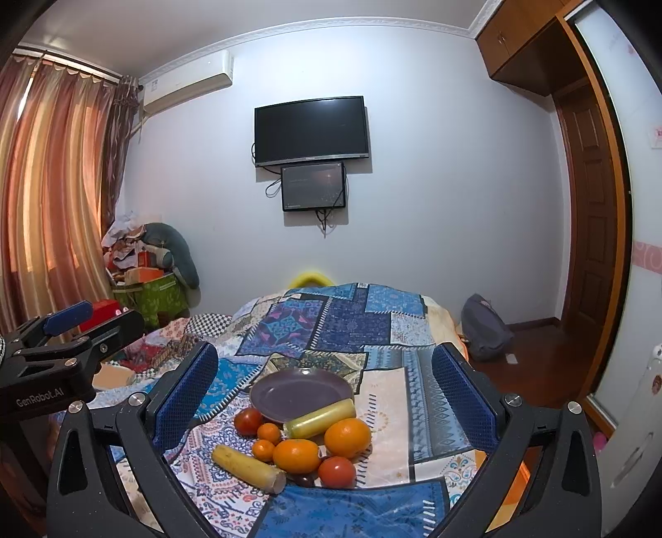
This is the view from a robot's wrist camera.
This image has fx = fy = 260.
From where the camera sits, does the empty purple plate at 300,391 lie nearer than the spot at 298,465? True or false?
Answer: False
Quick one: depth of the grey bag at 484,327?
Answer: 135.6 cm
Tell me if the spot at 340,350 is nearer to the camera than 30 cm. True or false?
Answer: False
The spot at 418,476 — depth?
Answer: 22.9 cm
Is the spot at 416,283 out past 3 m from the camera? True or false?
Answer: False
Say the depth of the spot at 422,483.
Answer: 21.7 cm
